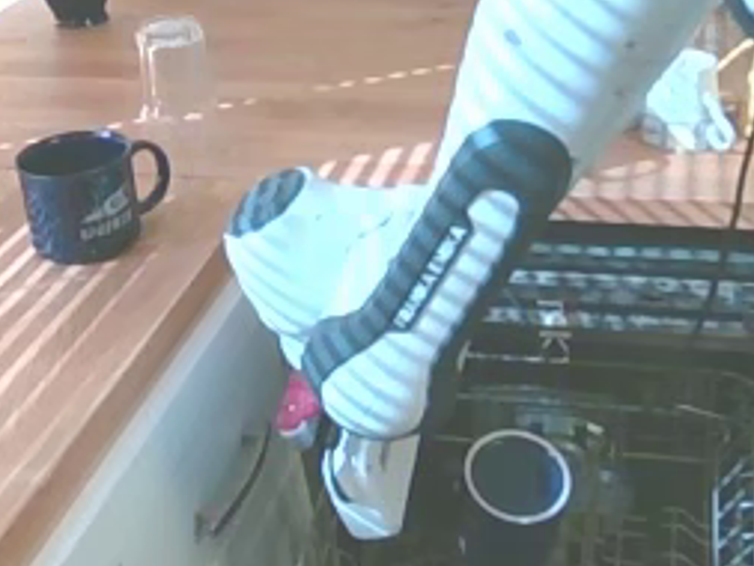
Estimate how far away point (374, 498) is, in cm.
85.2
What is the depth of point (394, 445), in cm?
90.0
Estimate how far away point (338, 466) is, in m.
0.843
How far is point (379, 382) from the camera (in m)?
0.722
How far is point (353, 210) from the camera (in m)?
0.806
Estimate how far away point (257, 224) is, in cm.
80.6
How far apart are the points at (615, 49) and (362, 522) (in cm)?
42.1
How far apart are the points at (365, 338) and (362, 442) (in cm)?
17.0
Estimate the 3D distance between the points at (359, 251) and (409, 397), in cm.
11.0
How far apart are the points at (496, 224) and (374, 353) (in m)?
0.118
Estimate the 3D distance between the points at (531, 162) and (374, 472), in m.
0.325
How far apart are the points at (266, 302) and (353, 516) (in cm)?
17.5
